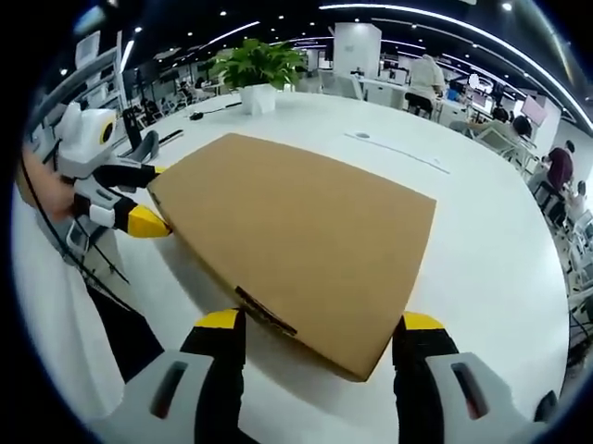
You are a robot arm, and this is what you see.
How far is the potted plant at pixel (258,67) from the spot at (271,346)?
30.1in.
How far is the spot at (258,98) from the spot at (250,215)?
27.5in.
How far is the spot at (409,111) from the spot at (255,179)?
114.0in.
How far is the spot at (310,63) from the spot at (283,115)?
233.4in.
